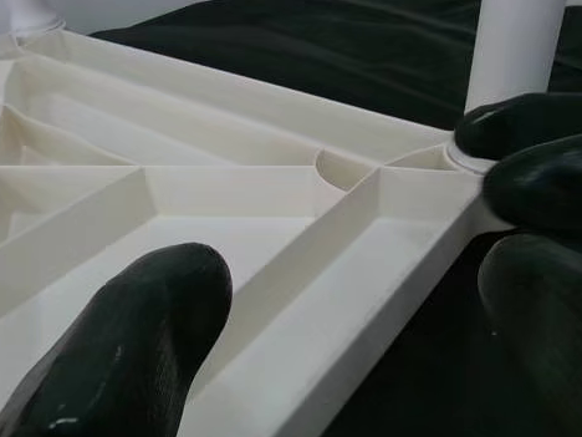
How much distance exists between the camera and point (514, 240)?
0.096 metres

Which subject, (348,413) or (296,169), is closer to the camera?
(348,413)

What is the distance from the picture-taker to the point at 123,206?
0.242 metres

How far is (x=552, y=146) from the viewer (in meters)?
0.133

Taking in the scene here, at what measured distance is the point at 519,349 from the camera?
8.8 cm

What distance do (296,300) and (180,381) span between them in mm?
108

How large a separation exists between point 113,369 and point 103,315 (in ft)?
0.033

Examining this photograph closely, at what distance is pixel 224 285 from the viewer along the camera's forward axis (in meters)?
0.098

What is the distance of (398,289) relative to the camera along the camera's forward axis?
16.6cm

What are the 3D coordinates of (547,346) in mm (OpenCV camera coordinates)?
(41, 20, 78)

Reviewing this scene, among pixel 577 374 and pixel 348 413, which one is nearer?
pixel 577 374

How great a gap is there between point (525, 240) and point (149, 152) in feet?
0.824

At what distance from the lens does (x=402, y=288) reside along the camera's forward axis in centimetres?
16.9

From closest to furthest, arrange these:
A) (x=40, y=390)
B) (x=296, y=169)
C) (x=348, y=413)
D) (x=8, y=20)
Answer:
(x=40, y=390) < (x=348, y=413) < (x=296, y=169) < (x=8, y=20)

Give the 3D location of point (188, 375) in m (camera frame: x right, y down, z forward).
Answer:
(-0.017, 0.026, 0.085)

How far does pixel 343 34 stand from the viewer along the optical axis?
0.515m

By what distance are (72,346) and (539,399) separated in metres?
0.072

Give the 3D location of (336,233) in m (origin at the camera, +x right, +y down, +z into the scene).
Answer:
(0.018, 0.006, 0.200)

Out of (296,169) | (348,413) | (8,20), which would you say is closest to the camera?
(348,413)

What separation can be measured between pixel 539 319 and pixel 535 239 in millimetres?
17

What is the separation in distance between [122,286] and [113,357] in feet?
0.051

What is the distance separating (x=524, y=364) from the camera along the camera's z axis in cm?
8.7

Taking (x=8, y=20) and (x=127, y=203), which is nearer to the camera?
(x=127, y=203)
